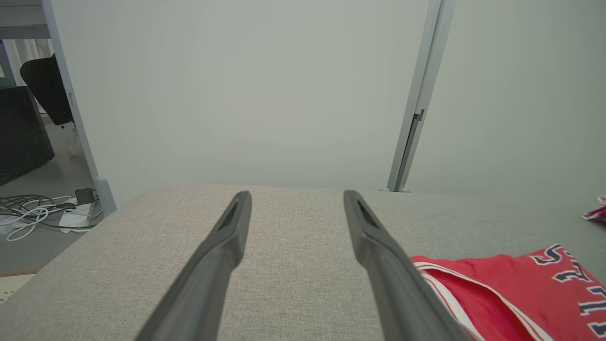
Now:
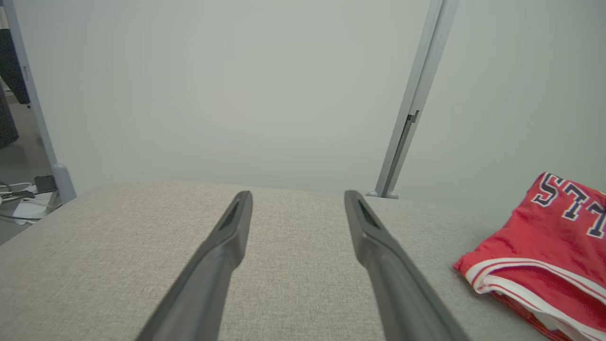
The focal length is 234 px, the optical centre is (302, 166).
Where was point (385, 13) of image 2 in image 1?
[385, 23]
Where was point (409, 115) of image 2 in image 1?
[415, 114]
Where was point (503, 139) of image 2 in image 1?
[509, 131]
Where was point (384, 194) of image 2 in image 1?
[396, 189]
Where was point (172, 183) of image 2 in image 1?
[204, 186]
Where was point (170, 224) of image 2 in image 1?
[210, 219]
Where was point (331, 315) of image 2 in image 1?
[348, 282]
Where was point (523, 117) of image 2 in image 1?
[528, 109]
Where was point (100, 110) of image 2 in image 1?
[135, 127]
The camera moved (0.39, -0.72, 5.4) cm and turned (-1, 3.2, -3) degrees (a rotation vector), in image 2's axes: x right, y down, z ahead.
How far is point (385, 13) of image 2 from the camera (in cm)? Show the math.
Match in image 1: (385, 23)
Lens distortion: small
Corrected for the turn = (385, 23) rotated by (1, -3.2, 3) degrees = (379, 24)
Disparity in y = 24 - 13 = 11 px
Pixels from centre = 24 - 166 = -142 px
Depth = (focal length * move down - pixels from centre * move ahead) / disparity = (234 * (-0.72) - (-142) * 5.4) / 11 = (-168.48 - (-766.8)) / 11 = 598.32 / 11 = 54.4 cm
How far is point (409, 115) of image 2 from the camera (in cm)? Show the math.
Match in image 1: (415, 114)
Lens distortion: small
Corrected for the turn = (415, 114) rotated by (1, -3.2, 3) degrees = (402, 117)
Disparity in x = 402 - 409 = -7 px, too small to triangulate
Depth: about 65.5 cm
